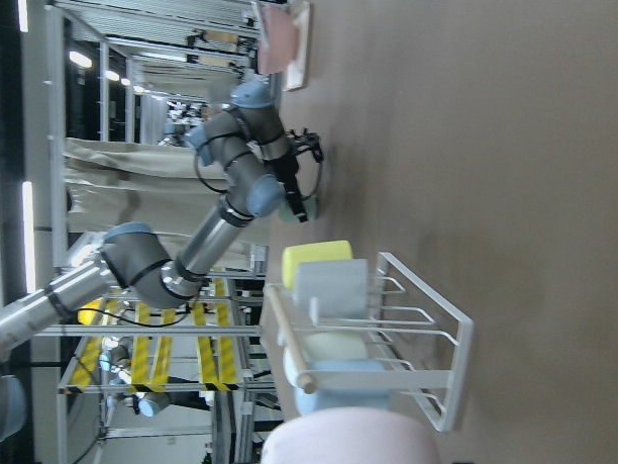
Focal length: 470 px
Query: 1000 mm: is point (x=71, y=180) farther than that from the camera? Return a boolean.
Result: true
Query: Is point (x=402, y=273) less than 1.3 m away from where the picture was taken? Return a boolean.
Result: true
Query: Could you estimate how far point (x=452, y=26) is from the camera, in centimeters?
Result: 53.9
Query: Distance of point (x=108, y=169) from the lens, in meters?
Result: 2.124
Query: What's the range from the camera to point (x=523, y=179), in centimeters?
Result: 41.2
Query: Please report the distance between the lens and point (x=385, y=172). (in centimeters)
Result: 72.1
